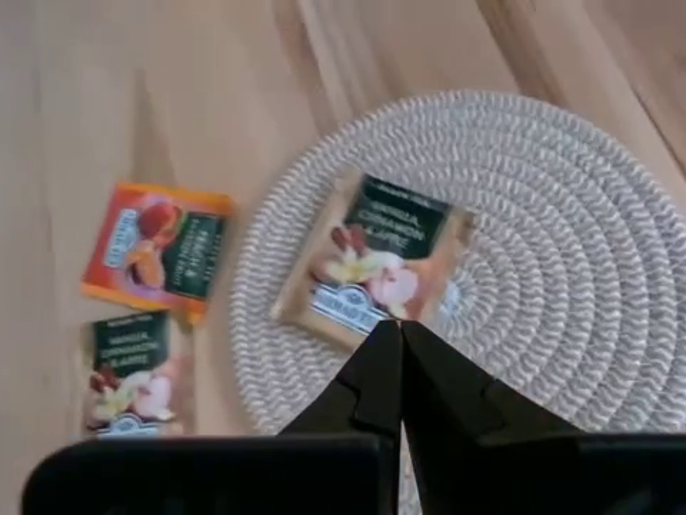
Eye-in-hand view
[INFO] the surface at (x=512, y=409) to the surface at (x=203, y=132) straight line: 23.9 cm
[INFO] the surface at (x=43, y=346) to the surface at (x=500, y=225) straight line: 24.2 cm
[INFO] the surface at (x=473, y=285) to the surface at (x=105, y=32) straight line: 28.4 cm
[INFO] camera range to the surface at (x=105, y=32): 30.3 cm
[INFO] the surface at (x=512, y=409) z-depth: 6.2 cm
